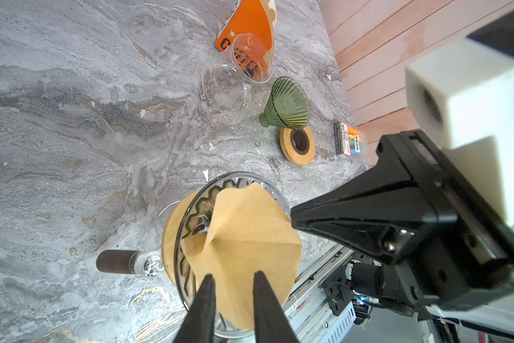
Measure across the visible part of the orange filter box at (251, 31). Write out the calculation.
Physical size ≈ 10.0 cm
Edges: (219, 30), (274, 32)
Size in the image = sqrt((274 - 219)^2 + (32 - 30)^2) = 55 px
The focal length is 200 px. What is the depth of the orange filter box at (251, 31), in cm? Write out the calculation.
Distance from the camera = focal length * physical size / size in the image = 200 * 10.0 / 55 = 36.4 cm
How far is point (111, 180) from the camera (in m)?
0.27
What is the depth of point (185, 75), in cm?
35.8
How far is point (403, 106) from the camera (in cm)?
59.3
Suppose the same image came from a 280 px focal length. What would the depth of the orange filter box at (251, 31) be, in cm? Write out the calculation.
Distance from the camera = focal length * physical size / size in the image = 280 * 10.0 / 55 = 50.9 cm
